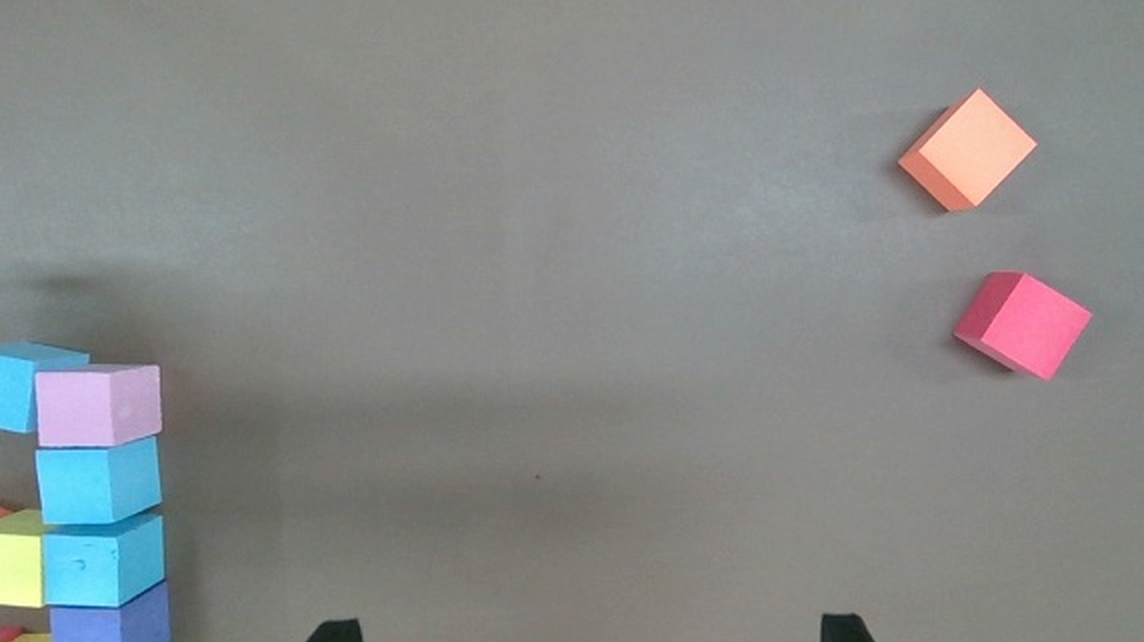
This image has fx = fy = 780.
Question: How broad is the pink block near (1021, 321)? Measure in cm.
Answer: The pink block near (1021, 321) is roughly 7.8 cm across.

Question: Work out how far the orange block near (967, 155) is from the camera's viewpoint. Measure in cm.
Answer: In this image, the depth of the orange block near (967, 155) is roughly 56.0 cm.

